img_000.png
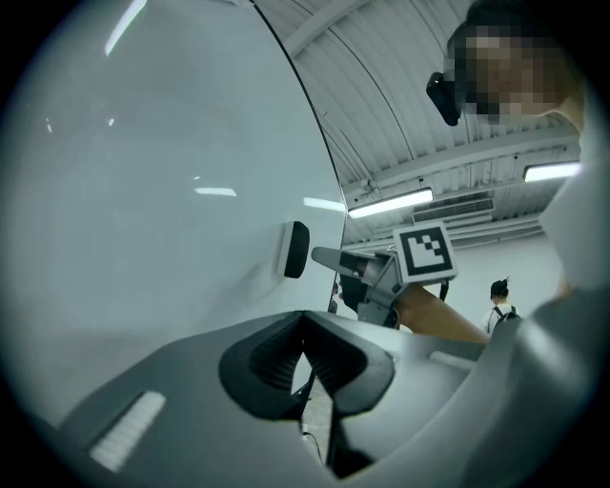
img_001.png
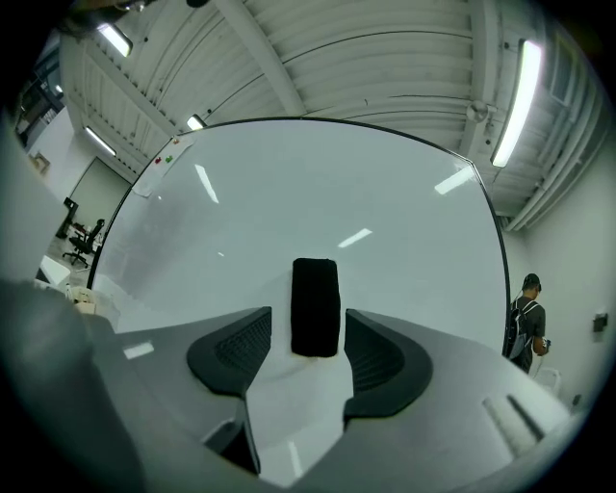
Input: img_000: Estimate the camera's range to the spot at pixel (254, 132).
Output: roughly 0.180m
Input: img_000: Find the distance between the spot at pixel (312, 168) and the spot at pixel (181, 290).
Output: roughly 0.380m
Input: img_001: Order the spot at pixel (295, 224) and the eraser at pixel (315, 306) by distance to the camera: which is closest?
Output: the eraser at pixel (315, 306)
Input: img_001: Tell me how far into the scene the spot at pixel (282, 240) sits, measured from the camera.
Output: roughly 0.203m
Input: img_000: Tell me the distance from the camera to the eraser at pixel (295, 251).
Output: roughly 0.273m
